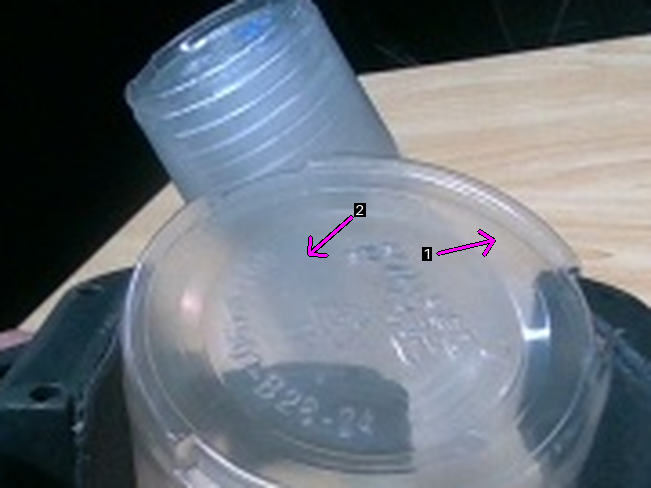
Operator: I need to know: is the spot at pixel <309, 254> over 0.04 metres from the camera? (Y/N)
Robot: Y.
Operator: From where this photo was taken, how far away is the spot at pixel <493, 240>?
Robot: 0.092 metres.
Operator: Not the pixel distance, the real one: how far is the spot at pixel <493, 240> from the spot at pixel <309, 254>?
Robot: 0.021 metres.
